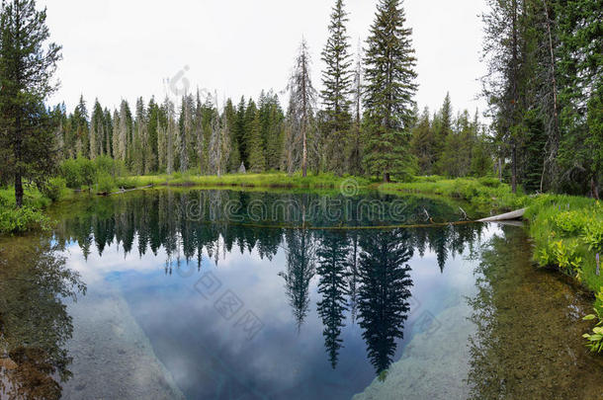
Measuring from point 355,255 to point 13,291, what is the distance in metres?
9.64

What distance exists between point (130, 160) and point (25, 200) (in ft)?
212

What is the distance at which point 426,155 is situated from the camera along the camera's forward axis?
202 feet

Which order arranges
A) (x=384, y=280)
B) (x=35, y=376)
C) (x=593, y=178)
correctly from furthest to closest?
(x=593, y=178)
(x=384, y=280)
(x=35, y=376)

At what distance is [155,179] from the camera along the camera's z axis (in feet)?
184

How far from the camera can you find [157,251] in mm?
12250

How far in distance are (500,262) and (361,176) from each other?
31.8m

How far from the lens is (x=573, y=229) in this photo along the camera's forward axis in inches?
349

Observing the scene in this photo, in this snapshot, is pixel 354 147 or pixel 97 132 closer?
pixel 354 147

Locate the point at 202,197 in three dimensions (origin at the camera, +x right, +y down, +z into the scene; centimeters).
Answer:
(-1032, -31, 3192)

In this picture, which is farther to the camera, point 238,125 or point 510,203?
point 238,125

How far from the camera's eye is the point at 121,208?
2341 cm

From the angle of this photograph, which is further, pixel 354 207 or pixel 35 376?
pixel 354 207

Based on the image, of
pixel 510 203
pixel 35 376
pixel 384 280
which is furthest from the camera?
pixel 510 203

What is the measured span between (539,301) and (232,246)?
10.3 meters

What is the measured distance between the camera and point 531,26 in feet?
67.1

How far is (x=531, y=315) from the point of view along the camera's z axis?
6.07 meters

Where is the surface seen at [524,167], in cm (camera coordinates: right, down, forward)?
(1804, -264, 2486)

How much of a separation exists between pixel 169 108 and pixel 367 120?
172 feet

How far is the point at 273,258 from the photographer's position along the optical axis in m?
11.4

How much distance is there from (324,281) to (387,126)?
30.6 metres

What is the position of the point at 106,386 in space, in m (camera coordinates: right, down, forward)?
(-2.78, 2.66, 4.38)

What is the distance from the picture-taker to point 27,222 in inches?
573
